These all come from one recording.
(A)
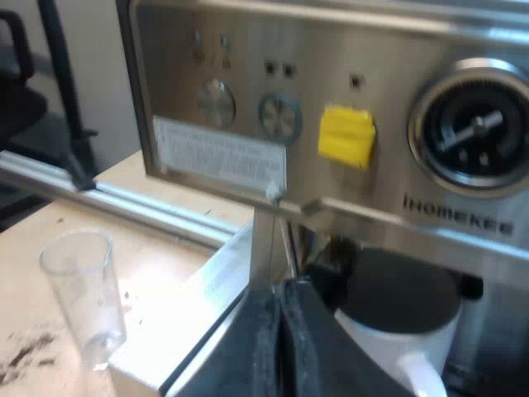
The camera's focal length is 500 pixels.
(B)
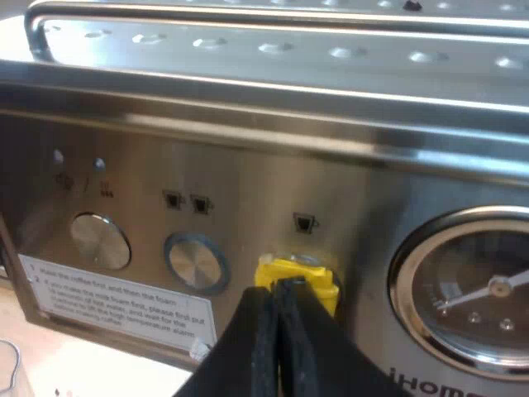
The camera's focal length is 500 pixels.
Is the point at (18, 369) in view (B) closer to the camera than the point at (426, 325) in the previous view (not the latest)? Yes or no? no
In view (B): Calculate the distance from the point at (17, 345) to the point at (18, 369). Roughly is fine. 30 millimeters
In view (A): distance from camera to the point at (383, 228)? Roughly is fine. 207 millimeters
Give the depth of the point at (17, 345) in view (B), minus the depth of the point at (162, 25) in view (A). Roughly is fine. 257 millimeters
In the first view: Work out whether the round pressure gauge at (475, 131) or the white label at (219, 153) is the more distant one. the white label
